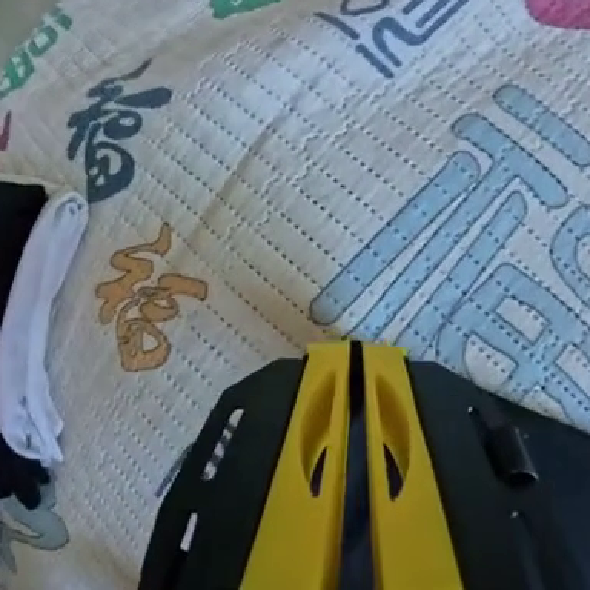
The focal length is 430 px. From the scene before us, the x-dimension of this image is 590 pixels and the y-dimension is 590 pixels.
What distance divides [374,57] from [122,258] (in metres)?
0.125

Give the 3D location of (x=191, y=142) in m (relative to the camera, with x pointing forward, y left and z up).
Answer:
(0.167, 0.042, 0.061)

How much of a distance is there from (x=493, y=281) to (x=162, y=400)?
0.129m

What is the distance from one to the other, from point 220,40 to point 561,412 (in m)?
0.195

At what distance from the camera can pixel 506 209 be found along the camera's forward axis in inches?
5.25

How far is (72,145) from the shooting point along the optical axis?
0.191 metres

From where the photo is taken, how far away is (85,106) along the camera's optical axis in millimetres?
193

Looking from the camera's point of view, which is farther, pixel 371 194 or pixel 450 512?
pixel 371 194

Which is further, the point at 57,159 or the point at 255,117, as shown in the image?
the point at 57,159

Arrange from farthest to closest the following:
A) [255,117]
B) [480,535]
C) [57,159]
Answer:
1. [57,159]
2. [255,117]
3. [480,535]

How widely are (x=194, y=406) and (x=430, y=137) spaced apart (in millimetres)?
130

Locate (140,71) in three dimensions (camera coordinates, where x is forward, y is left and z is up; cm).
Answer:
(18.3, 7.3, 10.3)

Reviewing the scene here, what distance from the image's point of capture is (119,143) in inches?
7.09

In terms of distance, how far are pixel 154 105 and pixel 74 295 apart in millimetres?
88

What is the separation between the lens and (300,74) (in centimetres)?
15.5

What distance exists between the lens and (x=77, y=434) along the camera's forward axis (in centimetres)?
17.5

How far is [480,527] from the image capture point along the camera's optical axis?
0.061 meters

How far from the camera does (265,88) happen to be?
0.523ft

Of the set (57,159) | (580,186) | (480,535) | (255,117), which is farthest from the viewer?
(57,159)

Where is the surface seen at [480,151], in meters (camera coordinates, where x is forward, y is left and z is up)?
(0.137, -0.062, 0.051)

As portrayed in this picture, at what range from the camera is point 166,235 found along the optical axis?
0.168 meters

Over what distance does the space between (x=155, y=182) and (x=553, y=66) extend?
16.0cm

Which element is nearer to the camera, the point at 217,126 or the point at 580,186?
the point at 580,186
